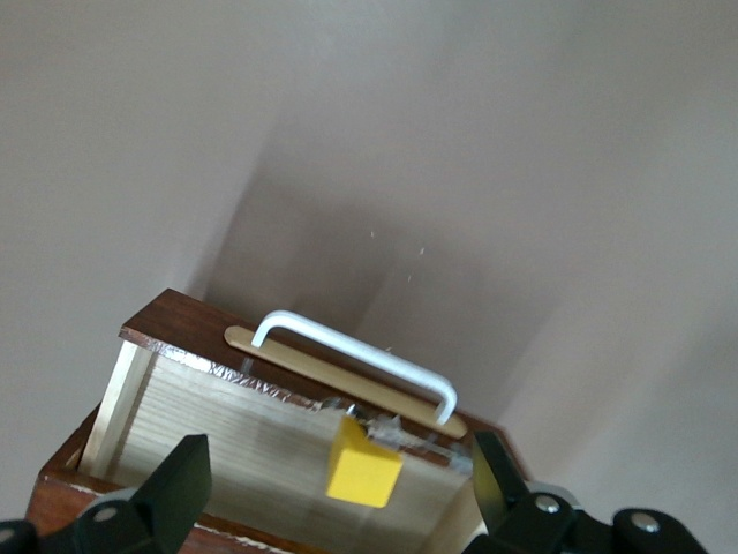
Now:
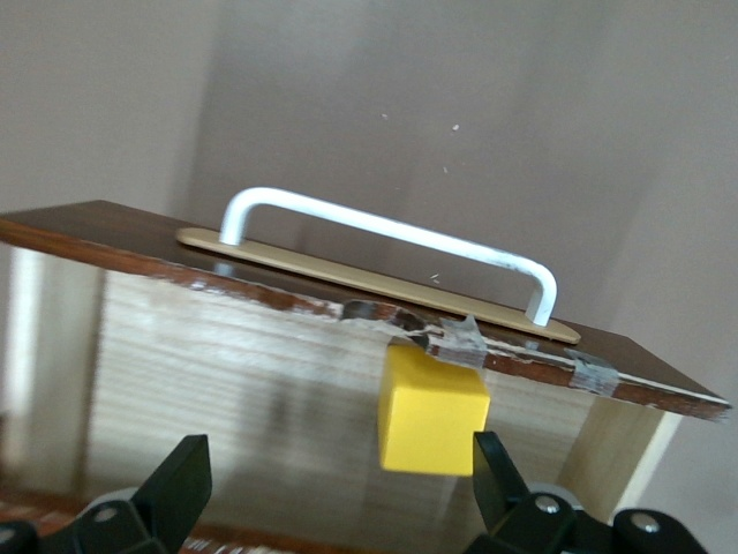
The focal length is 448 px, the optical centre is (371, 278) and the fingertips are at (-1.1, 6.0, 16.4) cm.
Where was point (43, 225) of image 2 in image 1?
[150, 331]
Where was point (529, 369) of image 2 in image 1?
[425, 455]
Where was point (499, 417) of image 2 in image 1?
[410, 470]
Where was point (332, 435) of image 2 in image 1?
[295, 463]
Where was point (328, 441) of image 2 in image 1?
[292, 466]
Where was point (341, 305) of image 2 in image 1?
[321, 403]
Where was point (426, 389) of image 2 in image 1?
[363, 453]
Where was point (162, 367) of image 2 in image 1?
[187, 402]
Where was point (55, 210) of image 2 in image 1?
[150, 310]
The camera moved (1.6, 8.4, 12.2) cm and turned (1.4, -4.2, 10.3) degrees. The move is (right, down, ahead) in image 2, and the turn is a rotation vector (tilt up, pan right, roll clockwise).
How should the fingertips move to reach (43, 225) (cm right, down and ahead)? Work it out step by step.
Match in image 1: (150, 331)
Lens distortion: small
Without the rotation = (150, 331) rotated by (-1.4, 4.2, -10.3) degrees = (202, 375)
Parallax in x = 202 - 43 = 159 px
Pixels from centre = 202 - 371 = -169 px
Depth = (focal length * move right - pixels from centre * move ahead) / parallax = (448 * 1.6 - (-169) * 12.2) / 159 = (716.8 - (-2061.8)) / 159 = 2778.6 / 159 = 17.5 cm
Right of the camera: about -13.0 cm
Down from the camera: about -2.1 cm
Offset = (right, down, depth) - fingertips = (-13.0, -2.1, 17.5) - (-1.1, 6.0, 16.4) = (-11.9, -8.1, 1.1) cm
Between the fingers? no
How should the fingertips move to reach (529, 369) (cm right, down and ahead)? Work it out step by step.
Match in image 1: (425, 455)
Lens distortion: small
Without the rotation = (425, 455) rotated by (-1.4, 4.2, -10.3) degrees = (492, 455)
Parallax in y = 455 - 369 = 86 px
Pixels from centre = 455 - 278 = 177 px
Depth = (focal length * move down - pixels from centre * move ahead) / parallax = (448 * 8.4 - 177 * 12.2) / 86 = (3763.2 - 2159.4) / 86 = 1603.8 / 86 = 18.6 cm
Right of the camera = (x - centre x) * depth / focal length = (529 - 371) * 18.6 / 448 = 6.6 cm
Down from the camera = (y - centre y) * depth / focal length = (369 - 278) * 18.6 / 448 = 3.8 cm
Offset = (right, down, depth) - fingertips = (6.6, 3.8, 18.6) - (-1.1, 6.0, 16.4) = (7.7, -2.2, 2.2) cm
Between the fingers? no
